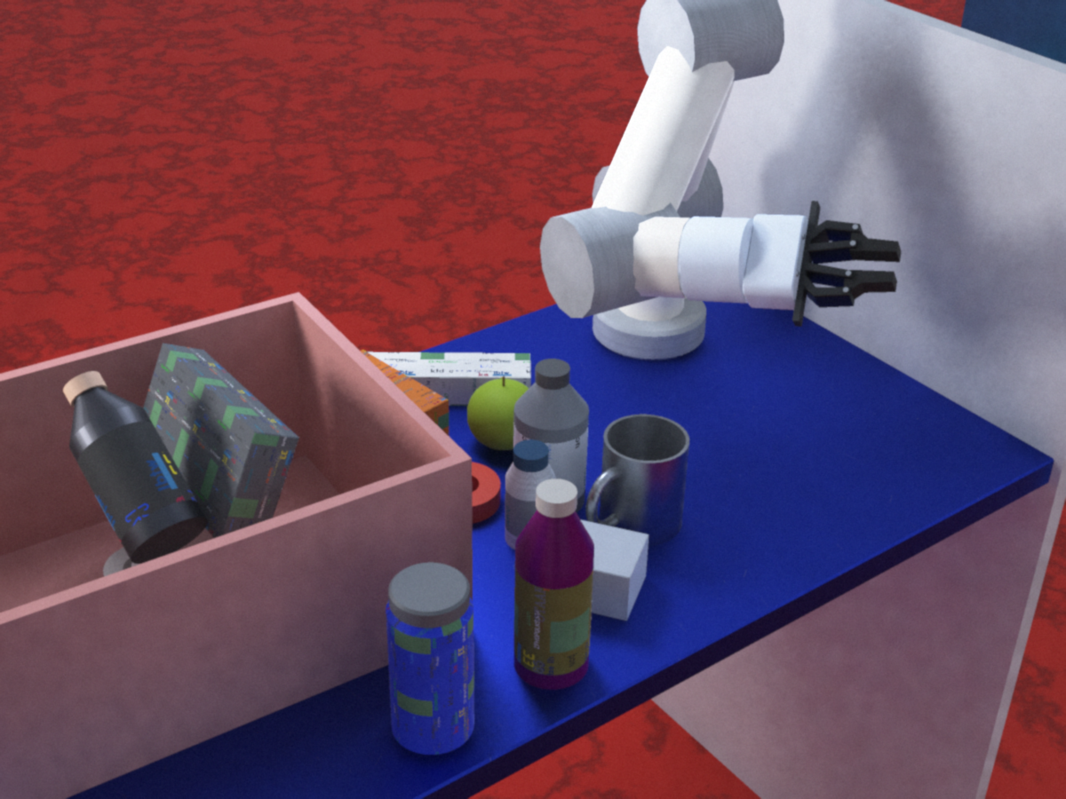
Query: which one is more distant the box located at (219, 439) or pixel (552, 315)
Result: pixel (552, 315)
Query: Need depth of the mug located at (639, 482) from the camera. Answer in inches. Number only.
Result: 49.2
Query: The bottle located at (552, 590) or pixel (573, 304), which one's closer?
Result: bottle located at (552, 590)
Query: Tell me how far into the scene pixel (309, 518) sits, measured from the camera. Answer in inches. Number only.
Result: 40.9
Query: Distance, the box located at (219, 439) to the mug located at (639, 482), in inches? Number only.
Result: 14.0
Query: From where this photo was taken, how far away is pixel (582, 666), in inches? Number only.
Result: 44.9
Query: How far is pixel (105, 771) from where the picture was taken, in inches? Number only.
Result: 41.2
